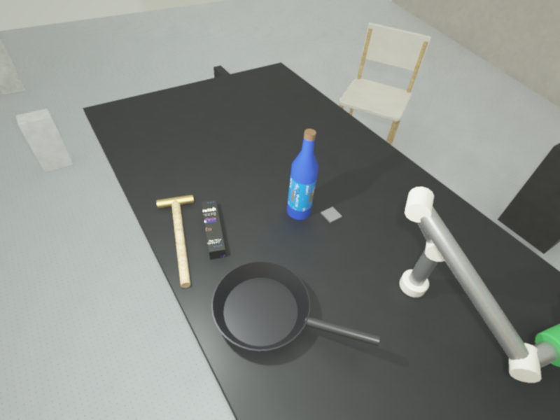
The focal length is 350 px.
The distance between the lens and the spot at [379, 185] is 1.247 metres.
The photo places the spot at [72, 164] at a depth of 2.509 metres.
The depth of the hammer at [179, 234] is 1.013 metres.
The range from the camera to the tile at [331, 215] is 1.127 metres.
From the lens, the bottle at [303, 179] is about 0.990 metres away.
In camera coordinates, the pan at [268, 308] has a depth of 0.897 metres.
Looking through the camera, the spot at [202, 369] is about 1.625 metres away.
